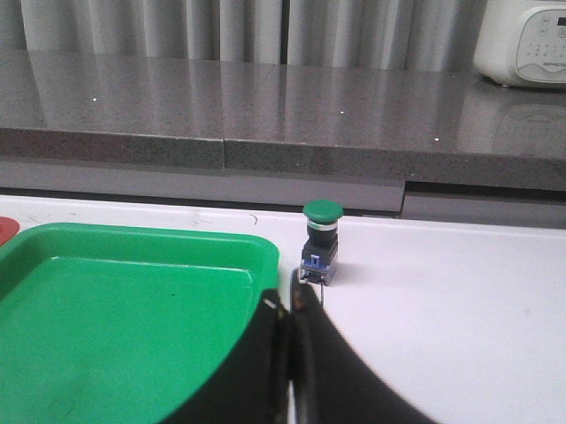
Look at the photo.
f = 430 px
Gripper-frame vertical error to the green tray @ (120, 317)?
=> Down: 15.1 cm.
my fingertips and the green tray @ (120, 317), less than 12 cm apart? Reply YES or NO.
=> NO.
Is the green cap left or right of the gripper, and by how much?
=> Right: 3.2 cm.
